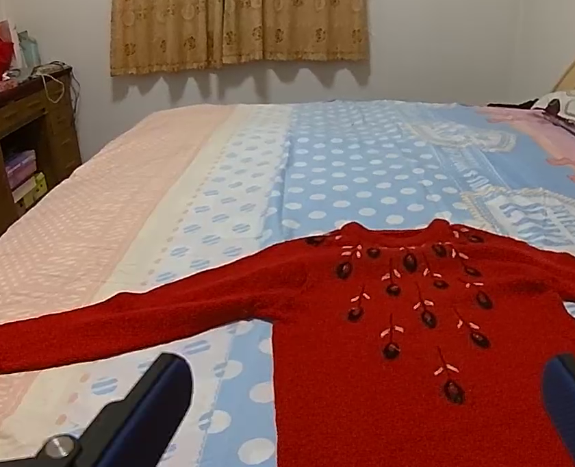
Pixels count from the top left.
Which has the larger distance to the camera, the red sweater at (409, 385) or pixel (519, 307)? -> pixel (519, 307)
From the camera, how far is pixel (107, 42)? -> about 2214 millimeters
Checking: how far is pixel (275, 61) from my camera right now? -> about 2269 millimeters
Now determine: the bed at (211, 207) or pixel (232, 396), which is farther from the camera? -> the bed at (211, 207)
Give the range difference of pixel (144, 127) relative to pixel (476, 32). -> about -710 millimeters
